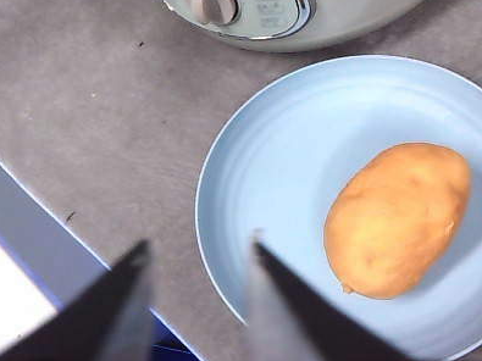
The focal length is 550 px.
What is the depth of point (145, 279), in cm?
11.1
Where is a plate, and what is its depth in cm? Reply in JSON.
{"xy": [286, 154], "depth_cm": 37.4}
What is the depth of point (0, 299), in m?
0.398
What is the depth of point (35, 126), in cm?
46.4
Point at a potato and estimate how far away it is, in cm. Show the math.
Location: (394, 218)
Opposite edges: (342, 285), (451, 148)
Size in the image = √((451 - 342)² + (285 - 148)²) = 175 px
Real size ≈ 9.3 cm
Depth = focal length · real size / size in the image = 550 · 9.3 / 175 = 29.2 cm
